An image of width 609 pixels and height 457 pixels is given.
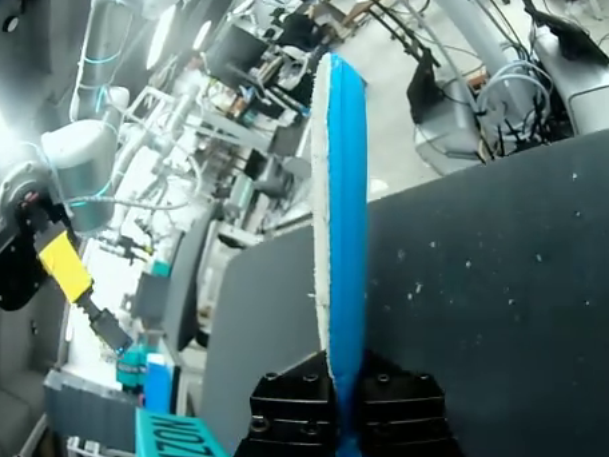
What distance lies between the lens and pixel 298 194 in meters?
2.113

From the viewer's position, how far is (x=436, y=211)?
21.8cm

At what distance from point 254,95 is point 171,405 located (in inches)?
87.00

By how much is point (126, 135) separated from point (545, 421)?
61.62 inches

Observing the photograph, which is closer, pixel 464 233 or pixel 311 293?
pixel 464 233

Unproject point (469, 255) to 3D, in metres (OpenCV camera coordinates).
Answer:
(0.117, 0.018, 0.176)

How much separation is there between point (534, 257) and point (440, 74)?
3.595 feet

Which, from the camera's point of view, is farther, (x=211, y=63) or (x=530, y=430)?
(x=211, y=63)

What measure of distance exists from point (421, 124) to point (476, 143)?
0.210 metres

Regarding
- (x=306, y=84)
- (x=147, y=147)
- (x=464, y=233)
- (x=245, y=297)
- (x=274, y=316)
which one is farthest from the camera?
(x=306, y=84)

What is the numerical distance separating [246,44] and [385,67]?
1141mm

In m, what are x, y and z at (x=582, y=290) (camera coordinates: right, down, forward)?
(0.155, 0.032, 0.097)

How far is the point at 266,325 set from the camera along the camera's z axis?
0.392m

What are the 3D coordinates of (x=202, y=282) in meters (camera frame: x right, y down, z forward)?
(-0.459, 0.230, 1.185)

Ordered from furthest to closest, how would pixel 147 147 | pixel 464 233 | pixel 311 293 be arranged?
pixel 147 147
pixel 311 293
pixel 464 233

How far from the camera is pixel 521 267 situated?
13.9cm

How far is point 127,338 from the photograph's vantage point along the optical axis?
0.198 m

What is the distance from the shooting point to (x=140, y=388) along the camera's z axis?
4.553 feet

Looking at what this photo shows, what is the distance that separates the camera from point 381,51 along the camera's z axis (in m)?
2.258

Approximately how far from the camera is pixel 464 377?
142 millimetres

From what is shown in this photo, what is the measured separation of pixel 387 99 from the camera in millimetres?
1788

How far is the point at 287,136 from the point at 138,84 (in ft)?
11.901

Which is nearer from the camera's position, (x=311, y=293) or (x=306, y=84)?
(x=311, y=293)
